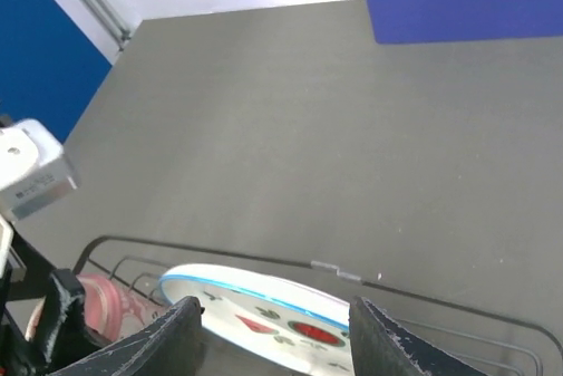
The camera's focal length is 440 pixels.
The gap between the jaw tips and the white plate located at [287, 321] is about 143 millimeters.
